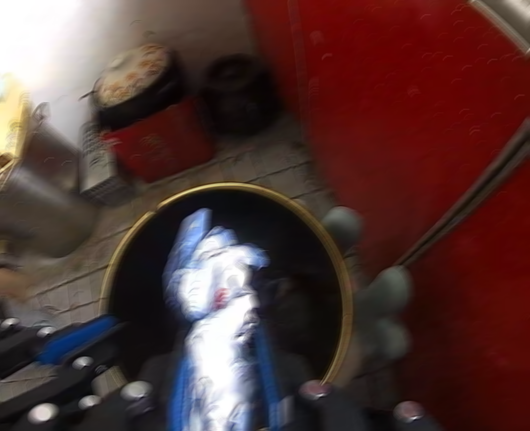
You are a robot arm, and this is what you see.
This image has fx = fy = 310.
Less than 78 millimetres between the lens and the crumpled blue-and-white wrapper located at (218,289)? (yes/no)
No.
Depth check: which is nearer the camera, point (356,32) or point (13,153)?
For point (356,32) versus point (13,153), closer to the camera is point (356,32).
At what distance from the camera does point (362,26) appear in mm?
In this image, the depth of point (362,26) is roughly 263 millimetres.
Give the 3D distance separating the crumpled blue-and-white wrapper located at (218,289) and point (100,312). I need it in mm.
As the crow flies, the crumpled blue-and-white wrapper located at (218,289) to point (100,312) is 866 millimetres.
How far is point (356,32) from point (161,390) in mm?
Measured in 3D, the distance from point (356,32) to point (161,390) is 350 millimetres.
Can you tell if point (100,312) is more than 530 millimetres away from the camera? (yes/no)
Yes.
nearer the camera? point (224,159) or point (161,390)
Measured from the camera, the closer of point (224,159) and point (161,390) is point (161,390).
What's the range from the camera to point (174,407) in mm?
Point (174,407) has a depth from the camera of 66 millimetres.
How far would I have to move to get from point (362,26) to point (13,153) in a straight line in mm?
The estimated distance from point (13,153) to point (362,26) is 745 millimetres.
